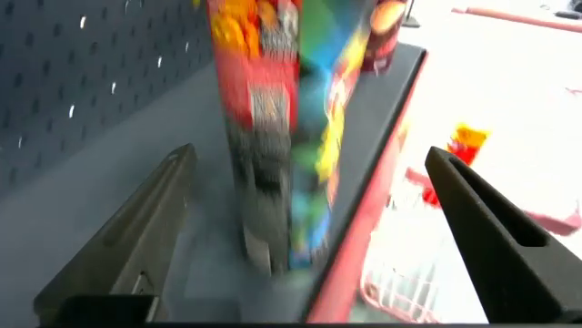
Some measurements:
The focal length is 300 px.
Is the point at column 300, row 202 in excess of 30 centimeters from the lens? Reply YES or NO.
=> NO
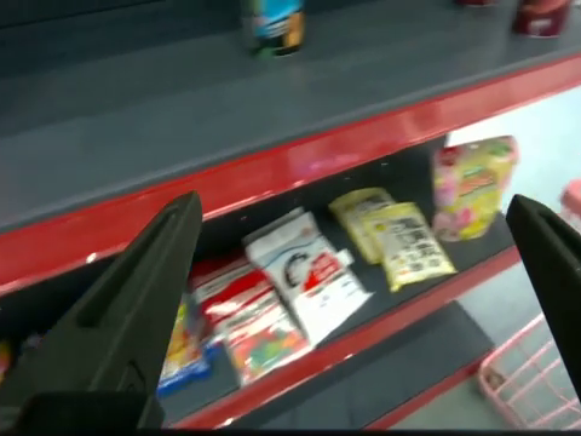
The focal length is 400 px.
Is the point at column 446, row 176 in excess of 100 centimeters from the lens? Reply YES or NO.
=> NO
